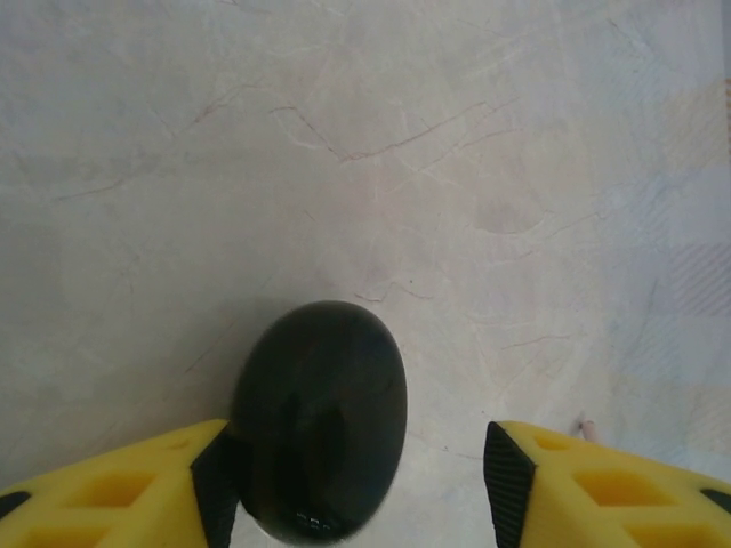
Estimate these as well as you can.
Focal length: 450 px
the spot at (159, 407) z-depth = 8.8 cm
nearer of the spot at (712, 365) and the spot at (577, 169) = the spot at (577, 169)
camera range to the spot at (632, 437) = 25.1 cm
the spot at (215, 249) distance from lens = 9.6 cm
the spot at (159, 407) / the spot at (632, 437) distance = 26.2 cm
depth of the spot at (151, 49) = 8.8 cm
